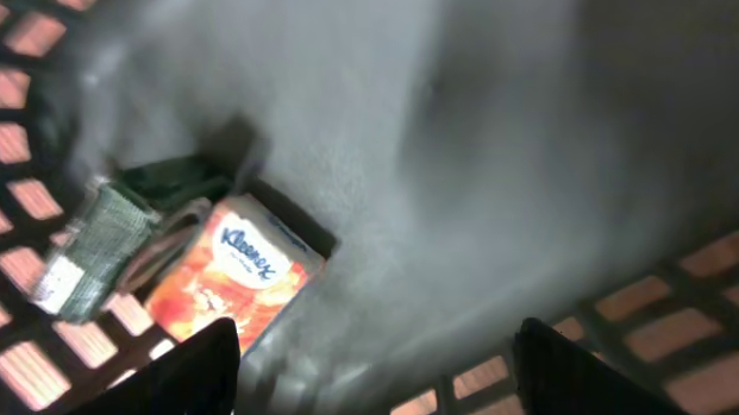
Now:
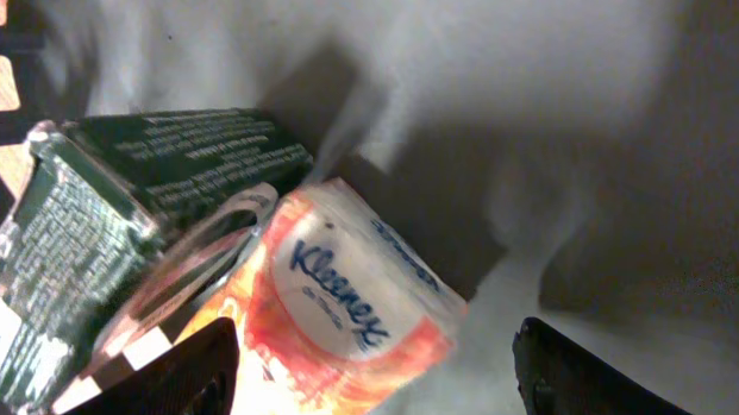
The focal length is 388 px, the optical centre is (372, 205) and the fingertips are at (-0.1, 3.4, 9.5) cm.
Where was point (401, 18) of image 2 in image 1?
[277, 103]
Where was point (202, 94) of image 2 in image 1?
[157, 147]
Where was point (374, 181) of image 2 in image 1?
[267, 193]
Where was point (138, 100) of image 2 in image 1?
[112, 149]
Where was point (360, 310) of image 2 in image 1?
[260, 261]
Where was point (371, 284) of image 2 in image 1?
[266, 247]
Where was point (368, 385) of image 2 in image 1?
[268, 302]
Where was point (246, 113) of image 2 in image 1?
[191, 159]
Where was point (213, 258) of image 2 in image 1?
[171, 246]
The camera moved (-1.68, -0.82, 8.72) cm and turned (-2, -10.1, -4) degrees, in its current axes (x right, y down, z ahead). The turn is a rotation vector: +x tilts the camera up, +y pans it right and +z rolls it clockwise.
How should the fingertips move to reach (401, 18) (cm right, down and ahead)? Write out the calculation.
Same point in image 1: (277, 103)
Lens distortion: small
Without the rotation = (277, 103) rotated by (2, 10.1, 4) degrees = (354, 87)
Parallax in y = 87 - 18 = 69 px
Pixels from centre = 87 - 205 = -118 px
Depth = (focal length * move down - pixels from centre * move ahead) / parallax = (388 * (-0.82) - (-118) * 8.72) / 69 = (-318.16 - (-1028.96)) / 69 = 710.8 / 69 = 10.3 cm
Right of the camera = (x - centre x) * depth / focal length = (401 - 372) * 10.3 / 388 = 0.8 cm
Down from the camera = (y - centre y) * depth / focal length = (18 - 205) * 10.3 / 388 = -5.0 cm
Offset = (right, down, depth) - fingertips = (0.8, -5.0, 10.3) - (-0.1, 3.4, 9.5) = (0.9, -8.4, 0.8) cm
If I closed now, would that point be between the fingertips? no
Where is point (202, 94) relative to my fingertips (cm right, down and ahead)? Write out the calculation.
Same point in image 1: (157, 147)
Lens distortion: small
Without the rotation = (157, 147) rotated by (2, 10.1, 4) degrees = (243, 126)
Parallax in x = 243 - 202 = 41 px
Pixels from centre = 243 - 372 = -129 px
Depth = (focal length * move right - pixels from centre * move ahead) / parallax = (388 * (-1.68) - (-129) * 8.72) / 41 = (-651.84 - (-1124.88)) / 41 = 473.04 / 41 = 11.5 cm
Right of the camera = (x - centre x) * depth / focal length = (202 - 372) * 11.5 / 388 = -5.0 cm
Down from the camera = (y - centre y) * depth / focal length = (94 - 205) * 11.5 / 388 = -3.3 cm
Offset = (right, down, depth) - fingertips = (-5.0, -3.3, 11.5) - (-0.1, 3.4, 9.5) = (-4.9, -6.7, 2.0) cm
If I closed now, would that point be between the fingertips? no
